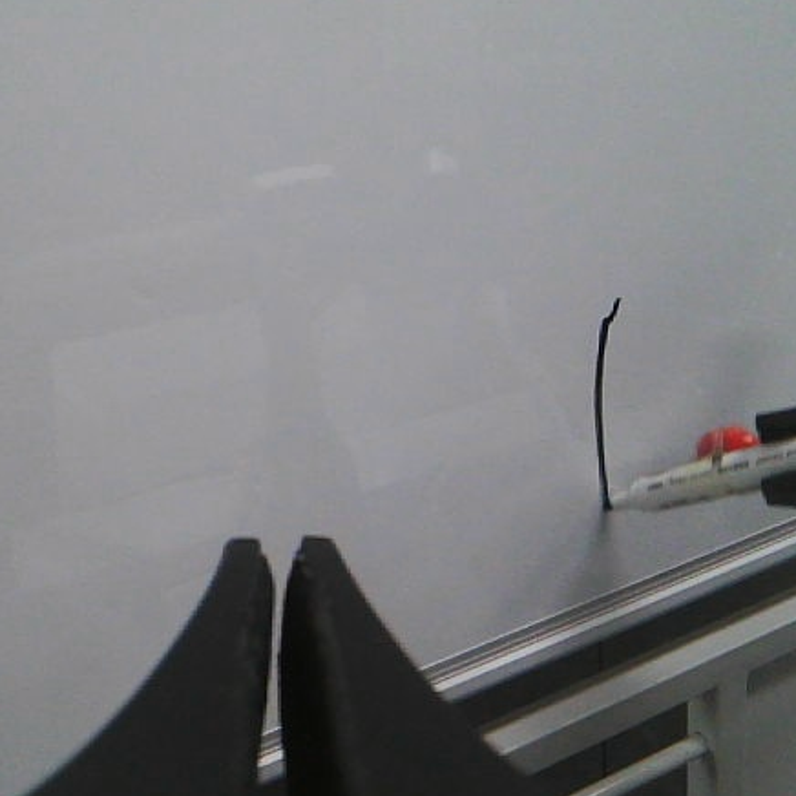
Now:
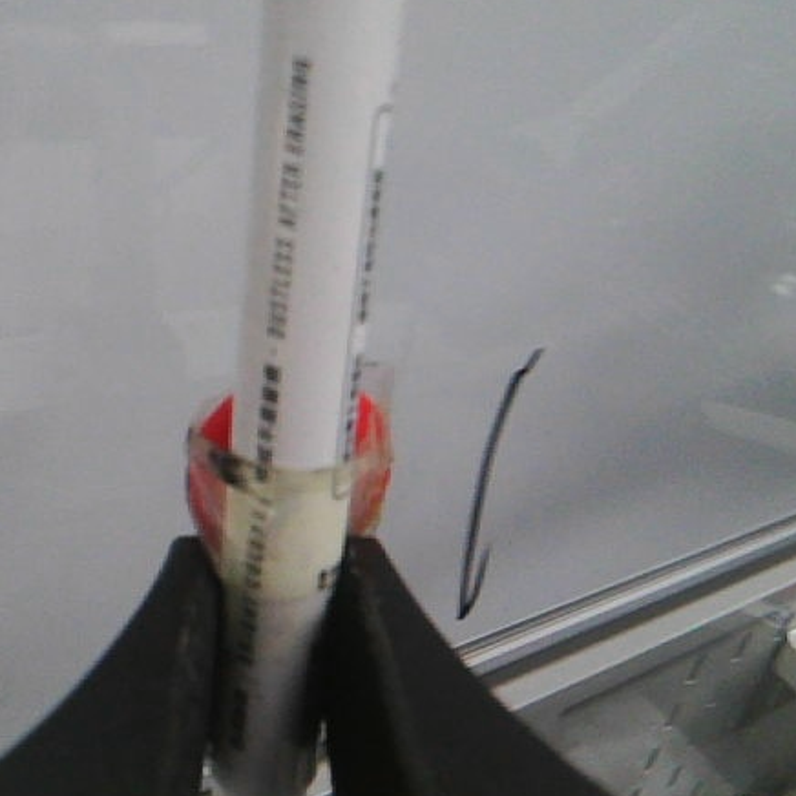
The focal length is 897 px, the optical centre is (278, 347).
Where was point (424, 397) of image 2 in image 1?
[528, 339]
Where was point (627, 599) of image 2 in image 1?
[788, 546]
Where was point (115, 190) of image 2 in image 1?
[274, 195]
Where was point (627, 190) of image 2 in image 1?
[651, 157]
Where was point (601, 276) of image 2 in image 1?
[652, 228]
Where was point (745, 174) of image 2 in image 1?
[754, 134]
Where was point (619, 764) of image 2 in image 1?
out of view
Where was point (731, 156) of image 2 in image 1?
[735, 121]
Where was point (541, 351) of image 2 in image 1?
[619, 300]
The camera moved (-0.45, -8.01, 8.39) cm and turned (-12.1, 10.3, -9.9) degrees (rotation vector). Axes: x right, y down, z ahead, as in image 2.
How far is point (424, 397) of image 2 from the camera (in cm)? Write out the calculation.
Same point in image 1: (528, 339)
Lens distortion: small
Without the rotation = (528, 339) rotated by (12.1, -10.3, 9.9) degrees = (378, 180)
Parallax in y = 180 - 397 = -217 px
Pixels from centre = 180 - 347 = -167 px
Depth = (focal length * move down - pixels from centre * move ahead) / parallax = (897 * (-8.01) - (-167) * 8.39) / (-217) = (-7184.97 - (-1401.13)) / (-217) = -5783.84 / (-217) = 26.7 cm
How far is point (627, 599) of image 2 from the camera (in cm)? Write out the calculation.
Same point in image 1: (788, 546)
Lens distortion: small
Without the rotation = (788, 546) rotated by (12.1, -10.3, 9.9) degrees = (560, 409)
Parallax in y = 409 - 599 = -190 px
Pixels from centre = 409 - 347 = 62 px
Depth = (focal length * move down - pixels from centre * move ahead) / parallax = (897 * (-8.01) - 62 * 8.39) / (-190) = (-7184.97 - 520.18) / (-190) = -7705.15 / (-190) = 40.6 cm
